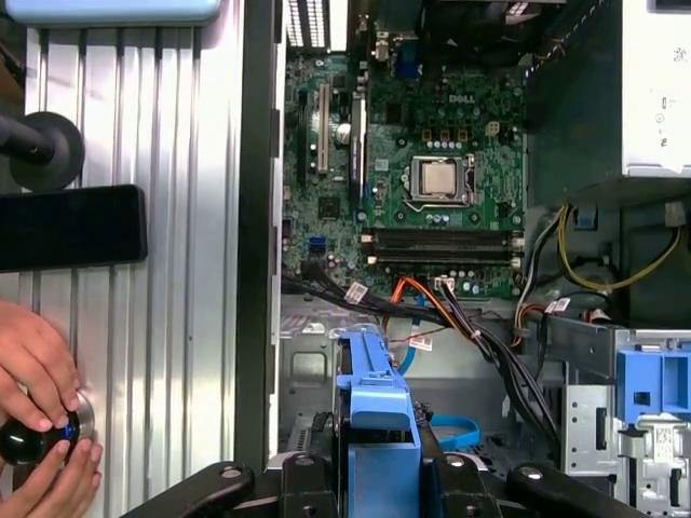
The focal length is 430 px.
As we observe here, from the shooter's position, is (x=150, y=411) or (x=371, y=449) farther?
(x=150, y=411)

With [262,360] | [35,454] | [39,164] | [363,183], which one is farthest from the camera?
[39,164]

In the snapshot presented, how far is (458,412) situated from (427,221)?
0.20 metres

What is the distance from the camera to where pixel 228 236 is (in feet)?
1.45

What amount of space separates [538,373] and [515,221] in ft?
0.50

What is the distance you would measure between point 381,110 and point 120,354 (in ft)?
1.20

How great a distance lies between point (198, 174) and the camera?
0.44 meters

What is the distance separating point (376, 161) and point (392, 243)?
0.09 metres

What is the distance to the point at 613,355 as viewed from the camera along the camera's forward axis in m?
0.29

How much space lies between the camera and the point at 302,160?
16.69 inches

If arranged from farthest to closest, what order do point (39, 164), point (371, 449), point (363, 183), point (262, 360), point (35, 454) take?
point (39, 164) → point (35, 454) → point (363, 183) → point (262, 360) → point (371, 449)

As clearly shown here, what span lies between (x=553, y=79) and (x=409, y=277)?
22.6 centimetres

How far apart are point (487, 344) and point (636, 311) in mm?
170

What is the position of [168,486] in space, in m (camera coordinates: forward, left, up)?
(0.441, 0.182, -0.230)

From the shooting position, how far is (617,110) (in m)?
0.30

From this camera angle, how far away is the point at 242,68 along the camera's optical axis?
27.2 cm

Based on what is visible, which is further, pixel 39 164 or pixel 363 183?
pixel 39 164

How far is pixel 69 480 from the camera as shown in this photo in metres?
0.41

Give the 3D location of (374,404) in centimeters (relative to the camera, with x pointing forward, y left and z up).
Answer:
(12.6, -0.9, -4.1)

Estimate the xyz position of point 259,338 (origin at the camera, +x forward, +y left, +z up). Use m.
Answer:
(0.267, 0.053, -0.046)

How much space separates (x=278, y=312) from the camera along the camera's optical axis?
27.7 centimetres

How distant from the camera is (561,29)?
1.200 ft

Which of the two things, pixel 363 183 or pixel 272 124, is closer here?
pixel 272 124
